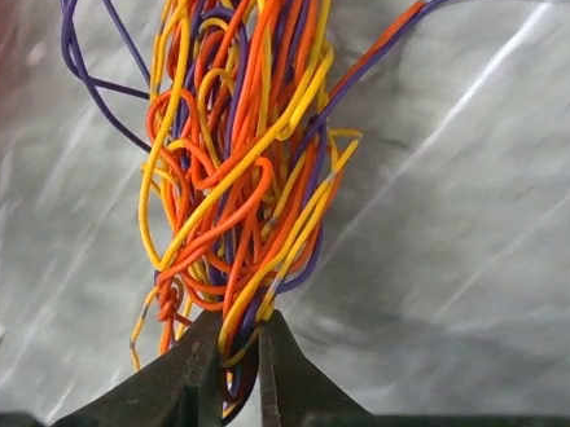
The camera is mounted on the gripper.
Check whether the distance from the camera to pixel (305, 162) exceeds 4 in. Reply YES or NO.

YES

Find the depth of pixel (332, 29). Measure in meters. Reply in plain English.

The distance from the camera to pixel (332, 29) is 0.161 m.

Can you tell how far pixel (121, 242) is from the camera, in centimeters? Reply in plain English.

Pixel (121, 242) sits 20.4 cm from the camera.

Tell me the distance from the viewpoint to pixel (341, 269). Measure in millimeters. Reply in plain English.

The range from the camera to pixel (341, 269) is 166 mm.

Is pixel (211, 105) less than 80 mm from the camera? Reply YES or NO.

NO

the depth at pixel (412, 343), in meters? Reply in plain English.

In this image, the depth of pixel (412, 343) is roughly 0.158 m.

